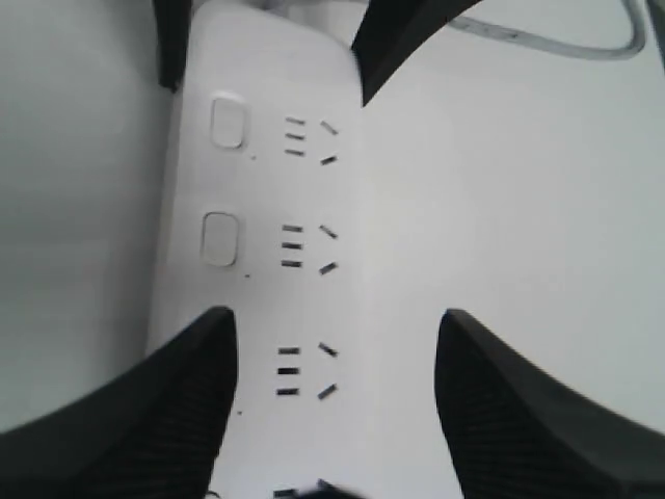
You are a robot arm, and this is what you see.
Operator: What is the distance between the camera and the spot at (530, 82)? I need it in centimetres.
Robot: 29.5
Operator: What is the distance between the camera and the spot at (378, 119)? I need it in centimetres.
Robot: 24.0
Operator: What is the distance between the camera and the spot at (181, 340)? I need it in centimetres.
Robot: 9.7
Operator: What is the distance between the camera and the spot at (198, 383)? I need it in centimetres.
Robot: 9.1
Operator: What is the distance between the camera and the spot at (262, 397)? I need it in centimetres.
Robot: 15.6
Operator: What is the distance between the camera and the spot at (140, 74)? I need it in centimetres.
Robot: 19.3
